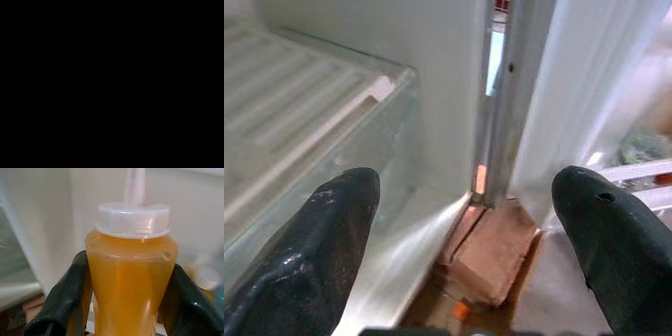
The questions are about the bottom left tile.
**Estimate the distance between the camera and the orange sauce bottle located at 131,284.**
About 63 mm from the camera.

**Camera distance of pixel 118,294?**
Around 66 mm.

**Camera distance of pixel 100,296?**
72 mm.

**What depth would a depth sensor at the camera report for pixel 98,304?**
Its depth is about 75 mm.

**Find the distance between pixel 128,317 and the camera.**
I'd say 71 mm.

